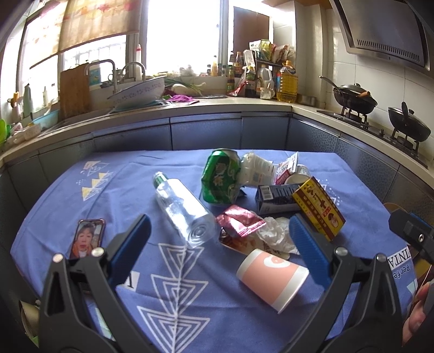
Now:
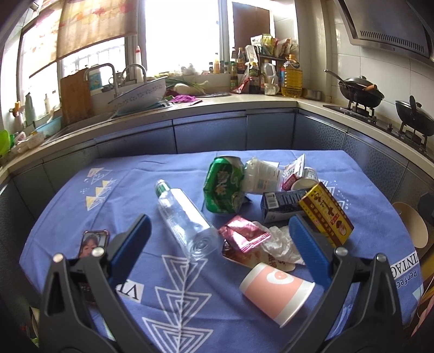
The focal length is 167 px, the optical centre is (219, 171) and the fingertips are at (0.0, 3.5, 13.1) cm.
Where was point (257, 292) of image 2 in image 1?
[254, 277]
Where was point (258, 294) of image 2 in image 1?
[255, 279]
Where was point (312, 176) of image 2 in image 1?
[304, 172]
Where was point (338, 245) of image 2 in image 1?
[330, 237]
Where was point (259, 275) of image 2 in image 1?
[255, 260]
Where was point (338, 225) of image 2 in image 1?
[330, 217]
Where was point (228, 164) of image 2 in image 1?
[226, 156]
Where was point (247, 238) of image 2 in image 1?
[244, 224]
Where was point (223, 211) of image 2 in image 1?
[220, 202]
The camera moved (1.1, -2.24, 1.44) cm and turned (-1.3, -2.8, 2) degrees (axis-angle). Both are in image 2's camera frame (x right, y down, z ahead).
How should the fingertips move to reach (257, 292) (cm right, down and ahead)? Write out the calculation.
Same point in image 1: (254, 277)
Lens distortion: too large to triangulate
Depth ~ 16.1 cm
Right of the camera ~ 4.6 cm
Down from the camera ~ 14.6 cm
From the fingertips = (right, down, depth) - fingertips = (4.6, 14.6, 16.1) - (0.0, 3.5, 13.1) = (4.6, 11.1, 3.0) cm
Between the fingers? no
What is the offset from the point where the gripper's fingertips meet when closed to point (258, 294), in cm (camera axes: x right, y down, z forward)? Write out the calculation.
Same point in image 1: (255, 279)
Lens distortion: too large to triangulate
Depth ~ 16.0 cm
Right of the camera ~ 4.7 cm
Down from the camera ~ 15.0 cm
From the fingertips = (right, down, depth) - fingertips = (4.7, 15.0, 16.0) - (0.0, 3.5, 13.1) = (4.7, 11.5, 2.9) cm
Between the fingers? no
